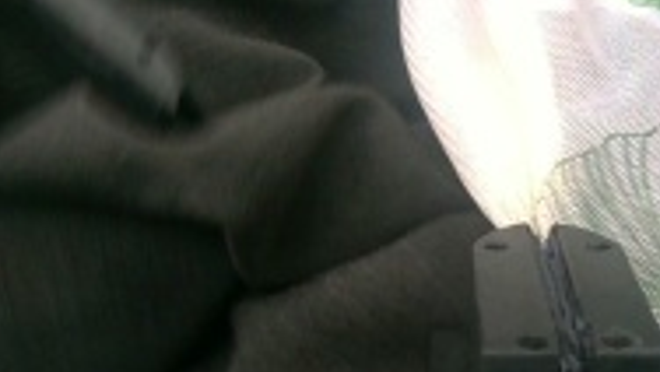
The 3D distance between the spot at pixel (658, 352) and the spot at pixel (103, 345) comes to 133 mm.
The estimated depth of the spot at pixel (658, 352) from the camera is 74 mm.
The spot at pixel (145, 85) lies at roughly 180 mm from the camera.
